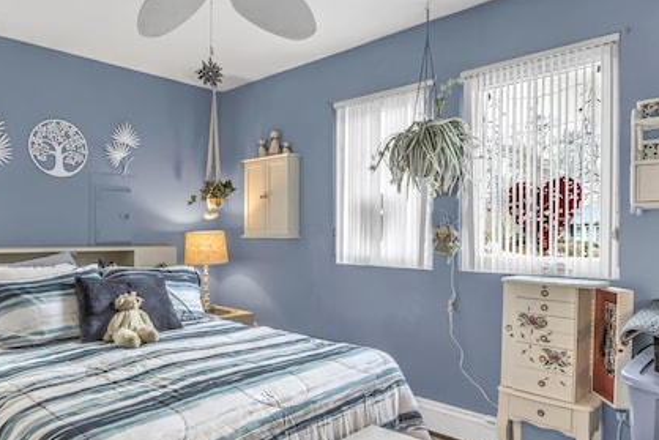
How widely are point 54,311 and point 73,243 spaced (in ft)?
4.19

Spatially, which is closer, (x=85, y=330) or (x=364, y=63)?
(x=85, y=330)

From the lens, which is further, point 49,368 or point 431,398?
point 431,398

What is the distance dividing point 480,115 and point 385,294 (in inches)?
51.8

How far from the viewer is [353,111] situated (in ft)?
12.2

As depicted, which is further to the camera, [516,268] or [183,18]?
[516,268]

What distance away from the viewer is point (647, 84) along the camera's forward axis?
2525 mm

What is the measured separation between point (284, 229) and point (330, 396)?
2.12 metres

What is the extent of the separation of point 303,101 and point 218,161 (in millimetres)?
1008

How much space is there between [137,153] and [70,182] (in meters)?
0.62

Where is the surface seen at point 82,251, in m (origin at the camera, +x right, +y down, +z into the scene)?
(-1.84, 0.24, 3.55)

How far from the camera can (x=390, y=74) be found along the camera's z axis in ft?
11.5

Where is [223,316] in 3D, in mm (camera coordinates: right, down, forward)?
(-847, 762, 3862)

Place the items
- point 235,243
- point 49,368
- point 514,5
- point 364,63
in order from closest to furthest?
point 49,368, point 514,5, point 364,63, point 235,243

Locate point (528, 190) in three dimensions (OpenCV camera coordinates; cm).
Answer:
(110, -16, 289)

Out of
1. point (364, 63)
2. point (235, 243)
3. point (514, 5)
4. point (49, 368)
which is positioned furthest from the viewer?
point (235, 243)

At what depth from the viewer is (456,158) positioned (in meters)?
2.91

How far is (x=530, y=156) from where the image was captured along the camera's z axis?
114 inches

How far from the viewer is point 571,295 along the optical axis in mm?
2515

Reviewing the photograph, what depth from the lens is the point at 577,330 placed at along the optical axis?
251cm

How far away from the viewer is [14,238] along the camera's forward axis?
3.33 metres

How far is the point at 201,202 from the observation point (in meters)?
4.57

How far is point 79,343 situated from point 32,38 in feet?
7.29
